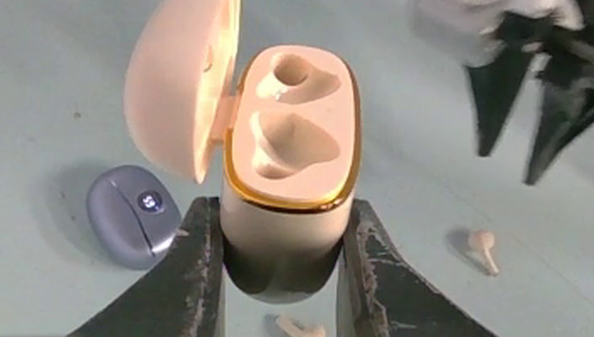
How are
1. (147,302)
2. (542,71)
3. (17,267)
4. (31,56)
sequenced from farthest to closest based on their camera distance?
(31,56) > (17,267) > (542,71) > (147,302)

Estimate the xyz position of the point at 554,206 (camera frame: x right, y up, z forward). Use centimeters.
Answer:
(19.2, -2.8, 54.0)

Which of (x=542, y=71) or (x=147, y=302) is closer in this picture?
(x=147, y=302)

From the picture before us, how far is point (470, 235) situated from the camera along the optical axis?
0.506m

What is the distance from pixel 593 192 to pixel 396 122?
16.5cm

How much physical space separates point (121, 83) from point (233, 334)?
42.2 centimetres

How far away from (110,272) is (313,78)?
330 mm

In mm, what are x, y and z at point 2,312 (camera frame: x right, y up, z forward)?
(-158, -77, 394)

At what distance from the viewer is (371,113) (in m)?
0.532

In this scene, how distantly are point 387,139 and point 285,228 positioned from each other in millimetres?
423

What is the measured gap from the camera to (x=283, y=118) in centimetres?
11.3

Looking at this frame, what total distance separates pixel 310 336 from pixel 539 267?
46.1cm

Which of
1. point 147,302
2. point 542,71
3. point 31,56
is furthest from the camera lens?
point 31,56

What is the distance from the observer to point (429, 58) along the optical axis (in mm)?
577

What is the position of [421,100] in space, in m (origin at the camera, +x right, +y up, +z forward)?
(0.095, 0.053, 0.553)

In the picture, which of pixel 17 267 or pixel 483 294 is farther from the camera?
pixel 483 294

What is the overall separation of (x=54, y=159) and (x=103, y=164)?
29mm

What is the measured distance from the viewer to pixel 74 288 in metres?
0.412

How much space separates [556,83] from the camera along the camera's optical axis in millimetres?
351

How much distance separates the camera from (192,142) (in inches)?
4.47

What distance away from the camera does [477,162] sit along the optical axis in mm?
539

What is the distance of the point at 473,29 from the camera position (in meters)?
0.306
